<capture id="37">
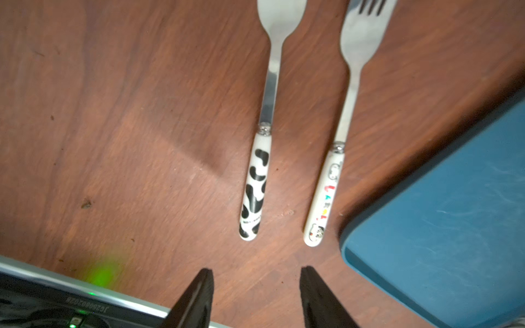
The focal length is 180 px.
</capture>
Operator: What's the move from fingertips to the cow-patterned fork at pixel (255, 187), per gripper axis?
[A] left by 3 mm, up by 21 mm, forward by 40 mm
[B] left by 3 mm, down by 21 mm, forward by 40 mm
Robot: A
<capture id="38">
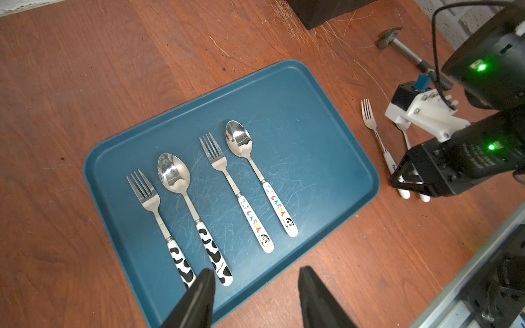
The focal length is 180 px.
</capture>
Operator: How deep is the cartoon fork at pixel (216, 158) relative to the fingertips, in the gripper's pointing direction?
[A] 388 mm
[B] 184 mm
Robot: B
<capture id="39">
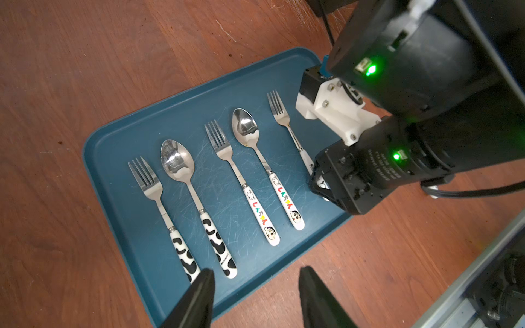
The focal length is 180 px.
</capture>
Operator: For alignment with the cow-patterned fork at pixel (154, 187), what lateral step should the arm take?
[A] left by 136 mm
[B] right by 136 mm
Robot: A
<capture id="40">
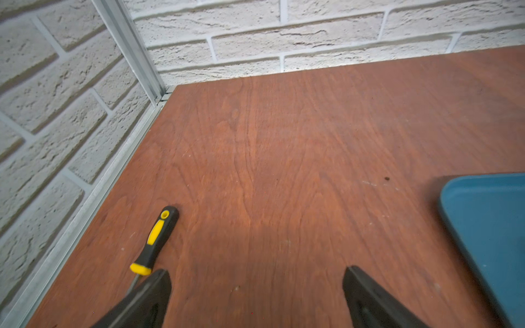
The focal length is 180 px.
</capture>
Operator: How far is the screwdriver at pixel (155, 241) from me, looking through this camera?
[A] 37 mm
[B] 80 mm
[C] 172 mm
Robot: C
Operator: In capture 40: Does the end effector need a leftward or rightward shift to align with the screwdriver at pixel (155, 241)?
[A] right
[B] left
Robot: B
